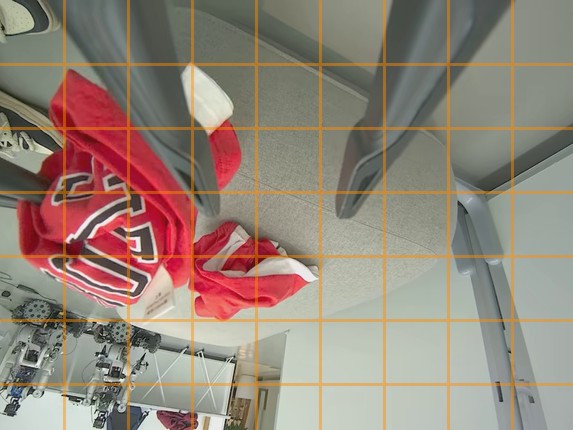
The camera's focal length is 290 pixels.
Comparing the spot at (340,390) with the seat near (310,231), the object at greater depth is the spot at (340,390).
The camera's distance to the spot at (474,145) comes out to 65.4 centimeters.
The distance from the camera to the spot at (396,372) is 74.8 centimeters.
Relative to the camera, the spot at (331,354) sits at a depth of 102.8 centimeters.
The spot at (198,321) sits 80.0 centimeters from the camera.
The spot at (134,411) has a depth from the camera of 317.7 centimeters.
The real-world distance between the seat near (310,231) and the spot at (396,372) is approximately 58.8 centimeters.
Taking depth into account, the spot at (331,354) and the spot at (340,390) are 13.1 centimeters apart.
